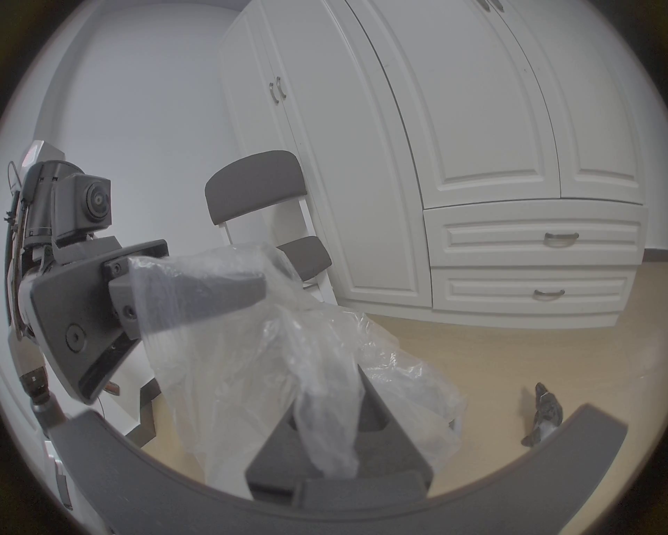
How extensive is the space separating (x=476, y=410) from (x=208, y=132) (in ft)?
5.069

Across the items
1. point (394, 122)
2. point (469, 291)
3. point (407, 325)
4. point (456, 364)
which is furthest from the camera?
point (407, 325)

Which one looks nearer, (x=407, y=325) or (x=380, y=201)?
(x=380, y=201)

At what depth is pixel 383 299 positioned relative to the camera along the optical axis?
0.739 m

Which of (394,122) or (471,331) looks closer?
(394,122)

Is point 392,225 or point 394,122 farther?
point 392,225

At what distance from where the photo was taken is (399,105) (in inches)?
14.75

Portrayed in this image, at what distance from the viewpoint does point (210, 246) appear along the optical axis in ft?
2.847

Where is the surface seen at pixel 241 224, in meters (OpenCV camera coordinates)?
(-0.563, -0.269, 1.013)

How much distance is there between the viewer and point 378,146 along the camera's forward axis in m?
0.469

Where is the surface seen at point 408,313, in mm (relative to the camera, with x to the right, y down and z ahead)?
(309, 186, 706)

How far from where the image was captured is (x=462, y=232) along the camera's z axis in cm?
43.9

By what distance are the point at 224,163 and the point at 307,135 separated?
0.542 m

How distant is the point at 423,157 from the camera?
41.8cm

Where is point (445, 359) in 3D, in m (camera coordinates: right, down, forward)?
(0.362, 0.294, 0.491)

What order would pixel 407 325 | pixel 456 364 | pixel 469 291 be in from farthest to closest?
pixel 407 325
pixel 469 291
pixel 456 364

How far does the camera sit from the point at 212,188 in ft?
1.877

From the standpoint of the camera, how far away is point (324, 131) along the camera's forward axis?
0.529 metres

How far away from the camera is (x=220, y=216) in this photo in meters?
0.600

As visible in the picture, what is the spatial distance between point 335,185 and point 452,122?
41.9cm

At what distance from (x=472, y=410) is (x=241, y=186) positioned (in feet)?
3.285

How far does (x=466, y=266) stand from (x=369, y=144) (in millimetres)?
477

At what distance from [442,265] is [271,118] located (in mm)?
877
